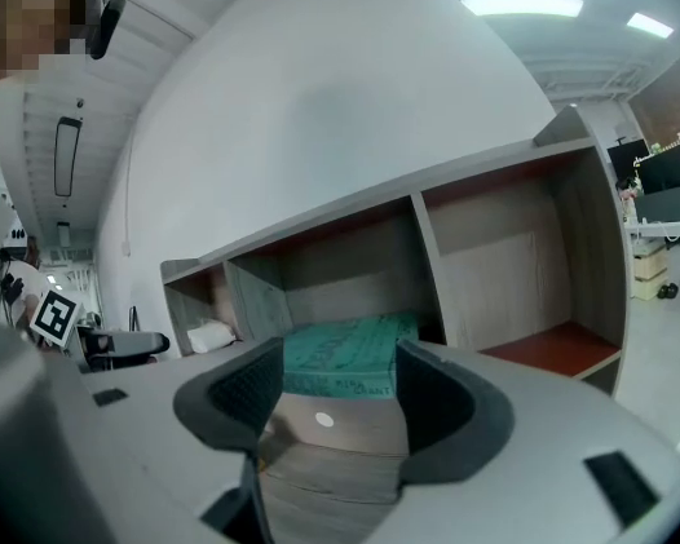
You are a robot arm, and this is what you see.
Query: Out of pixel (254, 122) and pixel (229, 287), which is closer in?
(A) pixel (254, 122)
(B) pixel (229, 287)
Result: B
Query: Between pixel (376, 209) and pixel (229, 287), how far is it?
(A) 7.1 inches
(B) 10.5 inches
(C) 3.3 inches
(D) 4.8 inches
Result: B
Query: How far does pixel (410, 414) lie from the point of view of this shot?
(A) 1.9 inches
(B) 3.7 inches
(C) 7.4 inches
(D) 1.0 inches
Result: B
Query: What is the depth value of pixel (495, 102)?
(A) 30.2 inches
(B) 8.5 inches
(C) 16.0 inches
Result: B
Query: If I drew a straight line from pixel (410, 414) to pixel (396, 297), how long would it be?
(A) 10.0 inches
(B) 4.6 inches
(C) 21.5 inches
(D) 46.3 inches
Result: A
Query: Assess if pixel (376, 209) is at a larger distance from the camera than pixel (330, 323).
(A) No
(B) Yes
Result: A
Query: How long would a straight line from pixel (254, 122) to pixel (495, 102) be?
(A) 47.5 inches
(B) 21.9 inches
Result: B
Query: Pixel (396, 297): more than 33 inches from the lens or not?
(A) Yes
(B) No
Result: B
